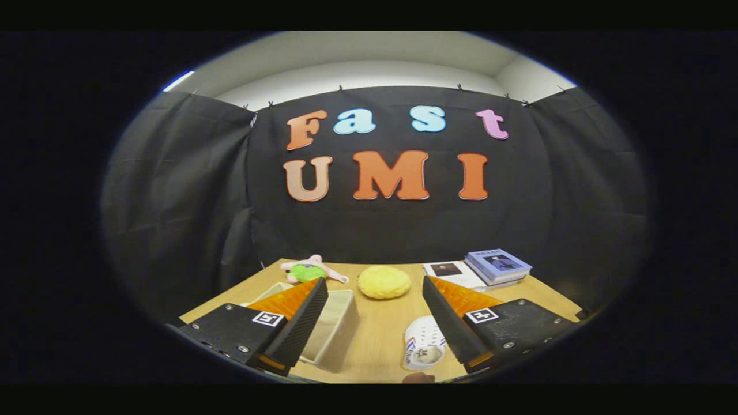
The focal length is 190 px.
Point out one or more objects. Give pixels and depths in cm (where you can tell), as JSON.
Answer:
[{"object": "white booklet", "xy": [453, 273], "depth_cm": 64.5}, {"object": "white shoe", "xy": [424, 342]}, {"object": "yellow fluffy ball", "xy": [384, 282], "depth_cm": 51.5}, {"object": "wooden table", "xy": [374, 334], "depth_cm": 37.6}, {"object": "pale translucent storage box", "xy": [338, 323]}]

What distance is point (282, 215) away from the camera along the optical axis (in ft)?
3.368

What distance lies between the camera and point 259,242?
3.364 feet

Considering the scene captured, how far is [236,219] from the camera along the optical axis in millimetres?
907

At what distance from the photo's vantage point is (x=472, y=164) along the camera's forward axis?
86.2 centimetres

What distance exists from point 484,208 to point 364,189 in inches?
25.19

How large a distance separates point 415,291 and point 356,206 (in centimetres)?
56.2

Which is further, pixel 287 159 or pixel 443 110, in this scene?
pixel 287 159

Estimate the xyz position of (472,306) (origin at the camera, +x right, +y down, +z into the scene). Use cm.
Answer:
(5.8, 6.2, 8.8)

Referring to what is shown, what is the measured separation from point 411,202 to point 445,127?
515 millimetres

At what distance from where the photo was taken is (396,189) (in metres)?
0.918

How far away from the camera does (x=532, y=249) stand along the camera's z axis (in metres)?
0.810

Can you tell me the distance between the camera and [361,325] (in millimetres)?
417

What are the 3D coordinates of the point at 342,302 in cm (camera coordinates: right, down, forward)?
(-6.8, 21.4, 35.7)

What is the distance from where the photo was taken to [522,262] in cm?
51.9

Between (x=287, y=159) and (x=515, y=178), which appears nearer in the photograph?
(x=515, y=178)

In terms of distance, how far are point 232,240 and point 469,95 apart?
1750 millimetres
